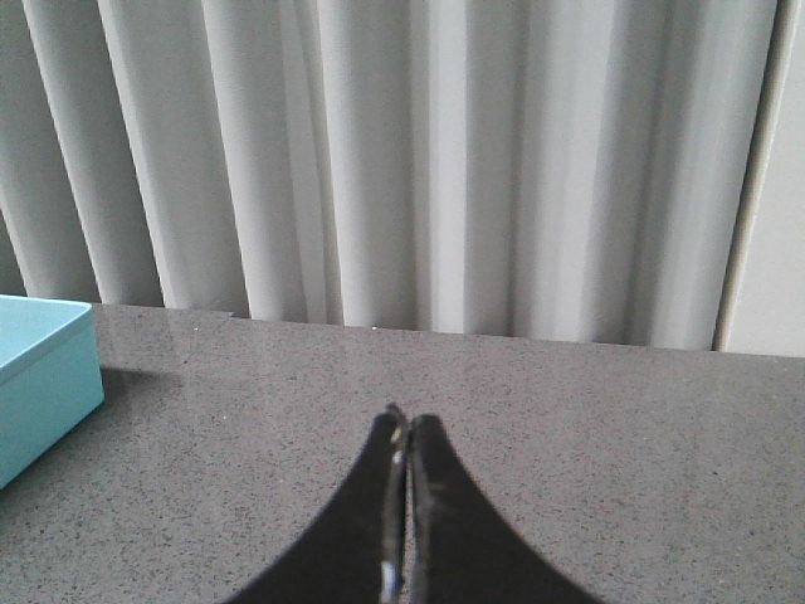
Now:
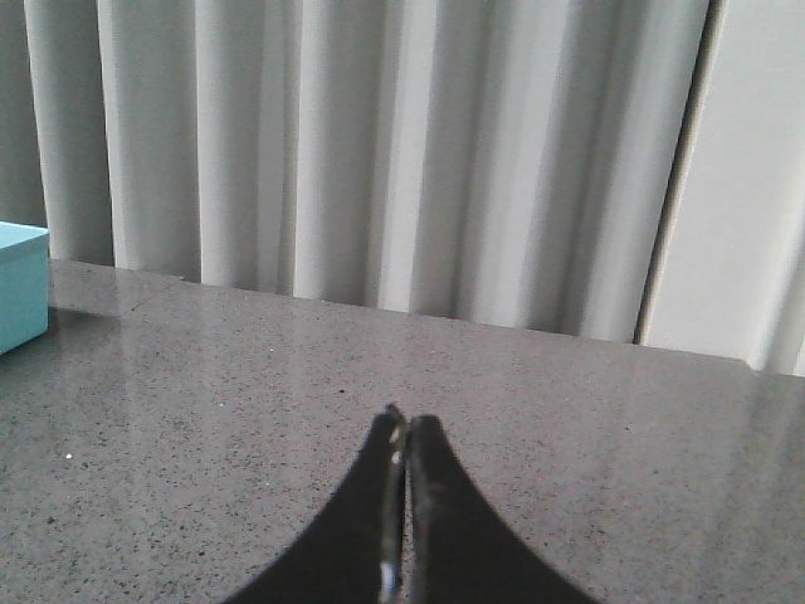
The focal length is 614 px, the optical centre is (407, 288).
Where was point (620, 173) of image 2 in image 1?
[689, 168]
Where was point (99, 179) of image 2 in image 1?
[137, 219]
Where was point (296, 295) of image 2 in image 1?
[346, 323]
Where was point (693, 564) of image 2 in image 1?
out of view
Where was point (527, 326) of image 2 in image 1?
[592, 339]
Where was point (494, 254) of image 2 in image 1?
[551, 265]
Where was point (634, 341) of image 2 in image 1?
[713, 348]
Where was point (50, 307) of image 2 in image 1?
[105, 370]
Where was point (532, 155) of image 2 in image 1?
[586, 159]
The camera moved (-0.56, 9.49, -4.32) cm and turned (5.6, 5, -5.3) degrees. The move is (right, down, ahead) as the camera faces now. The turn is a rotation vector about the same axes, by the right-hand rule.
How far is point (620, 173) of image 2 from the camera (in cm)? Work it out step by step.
Match in image 1: (689, 168)
Lens distortion: small
With the camera's turn undone = (689, 168) rotated by (-5.6, -5, 5.3) degrees = (630, 255)
Parallax in y = 255 - 173 = 82 px
Pixels from centre = 255 - 288 = -33 px
Depth = (focal length * move down - pixels from centre * move ahead) / parallax = (614 * 9.49 - (-33) * (-4.32)) / 82 = (5826.86 - 142.56) / 82 = 5684.3 / 82 = 69.3 cm
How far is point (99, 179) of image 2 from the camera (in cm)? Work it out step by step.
Match in image 1: (137, 219)
Lens distortion: small
With the camera's turn undone = (137, 219) rotated by (-5.6, -5, 5.3) degrees = (78, 250)
Parallax in y = 250 - 179 = 71 px
Pixels from centre = 250 - 288 = -38 px
Depth = (focal length * move down - pixels from centre * move ahead) / parallax = (614 * 9.49 - (-38) * (-4.32)) / 71 = (5826.86 - 164.16) / 71 = 5662.7 / 71 = 79.8 cm
